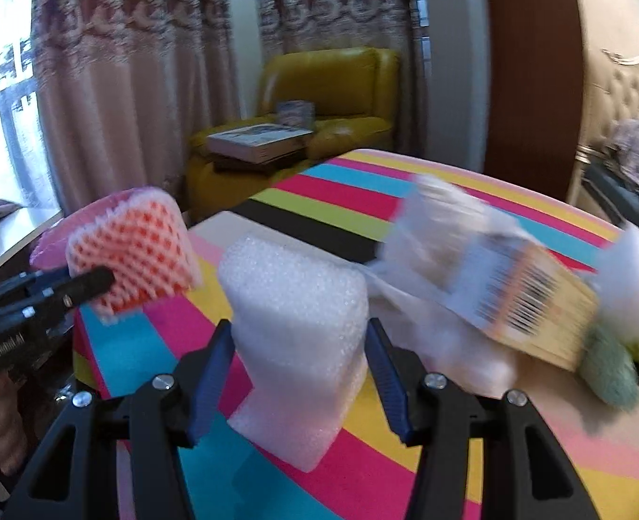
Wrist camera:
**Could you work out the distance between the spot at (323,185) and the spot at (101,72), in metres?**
Around 1.14 metres.

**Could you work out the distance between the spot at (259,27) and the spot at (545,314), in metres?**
Around 2.13 metres.

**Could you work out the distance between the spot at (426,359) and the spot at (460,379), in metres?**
Around 0.03 metres.

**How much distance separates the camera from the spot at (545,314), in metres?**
Around 0.12 metres.

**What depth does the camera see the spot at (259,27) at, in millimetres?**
Around 1462 millimetres.

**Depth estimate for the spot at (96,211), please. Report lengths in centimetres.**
Around 42 centimetres.

